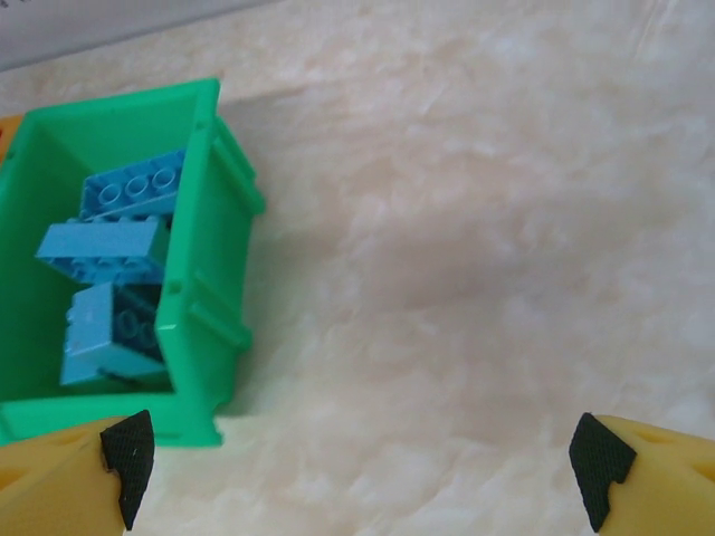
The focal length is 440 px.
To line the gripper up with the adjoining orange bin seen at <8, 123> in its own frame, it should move 20.0 centimetres to the left and 4.1 centimetres up.
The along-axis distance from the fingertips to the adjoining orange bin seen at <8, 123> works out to 19.4 centimetres.
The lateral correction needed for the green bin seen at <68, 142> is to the left.
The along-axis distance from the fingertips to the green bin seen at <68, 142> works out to 19.1 centimetres.
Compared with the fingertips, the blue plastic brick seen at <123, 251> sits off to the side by 11.0 centimetres to the left.
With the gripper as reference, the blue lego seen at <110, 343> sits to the left.
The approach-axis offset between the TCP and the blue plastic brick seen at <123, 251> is 12.1 centimetres.
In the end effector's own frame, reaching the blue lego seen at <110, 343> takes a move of 10.5 centimetres to the left, 3.5 centimetres down and 8.6 centimetres forward.
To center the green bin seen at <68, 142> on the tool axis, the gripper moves 16.7 centimetres to the left and 3.1 centimetres up.
